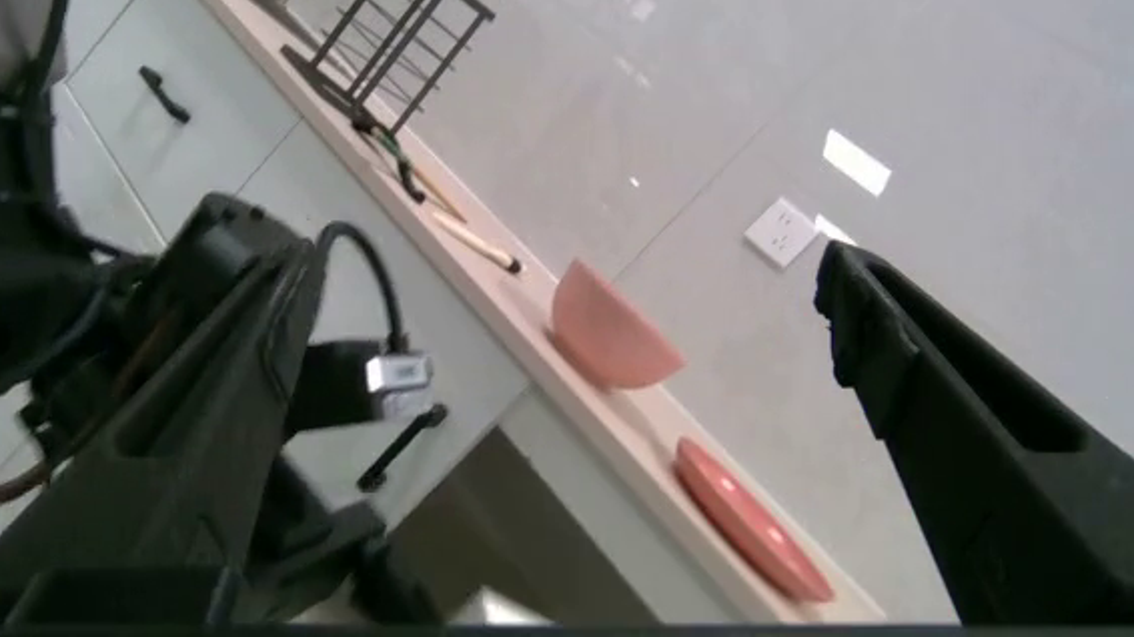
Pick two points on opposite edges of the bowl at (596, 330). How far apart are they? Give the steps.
True size ≈ 12.2 cm
Opposite edges: (555, 292), (653, 383)
Size in the image = √((653 − 555)² + (383 − 292)²) = 134 px
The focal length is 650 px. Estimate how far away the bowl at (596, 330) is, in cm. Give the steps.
Depth = focal length × true size / size in the image = 650 × 12.2 / 134 = 59.2 cm
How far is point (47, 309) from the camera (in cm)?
25.4
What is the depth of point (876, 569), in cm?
91.3
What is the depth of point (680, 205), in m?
1.137
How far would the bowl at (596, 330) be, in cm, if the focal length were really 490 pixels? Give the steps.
Depth = focal length × true size / size in the image = 490 × 12.2 / 134 = 44.6 cm
